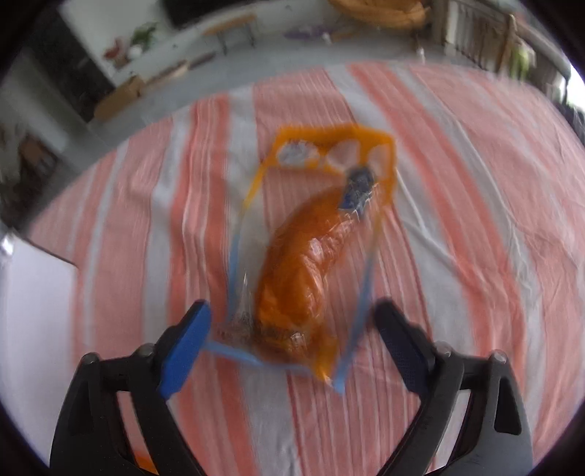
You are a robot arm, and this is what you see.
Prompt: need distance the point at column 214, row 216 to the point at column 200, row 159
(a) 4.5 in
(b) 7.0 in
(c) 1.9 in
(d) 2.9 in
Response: d

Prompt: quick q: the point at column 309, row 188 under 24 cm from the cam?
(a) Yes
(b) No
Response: a

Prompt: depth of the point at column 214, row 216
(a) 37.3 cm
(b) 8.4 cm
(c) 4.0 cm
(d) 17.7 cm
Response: d

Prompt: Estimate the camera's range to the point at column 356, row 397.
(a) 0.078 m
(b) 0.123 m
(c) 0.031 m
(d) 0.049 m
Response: b

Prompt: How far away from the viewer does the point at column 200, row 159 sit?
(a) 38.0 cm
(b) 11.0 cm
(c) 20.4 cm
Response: c

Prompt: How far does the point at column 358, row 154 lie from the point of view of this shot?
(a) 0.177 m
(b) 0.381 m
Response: a

